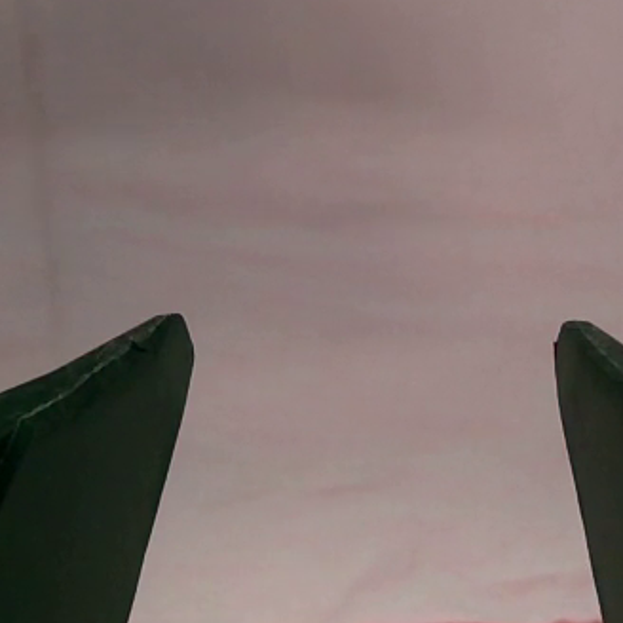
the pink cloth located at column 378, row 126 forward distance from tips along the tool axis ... 76 millimeters
